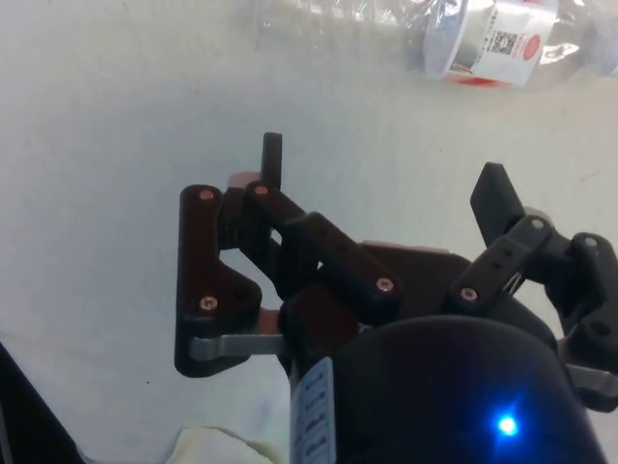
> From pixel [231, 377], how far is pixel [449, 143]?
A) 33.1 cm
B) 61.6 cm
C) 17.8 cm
A
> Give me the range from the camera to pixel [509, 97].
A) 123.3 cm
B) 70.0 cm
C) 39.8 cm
C
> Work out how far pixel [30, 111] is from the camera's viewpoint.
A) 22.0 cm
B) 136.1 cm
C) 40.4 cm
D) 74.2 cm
C
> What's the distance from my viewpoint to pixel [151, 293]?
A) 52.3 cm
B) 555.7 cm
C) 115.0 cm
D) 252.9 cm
A
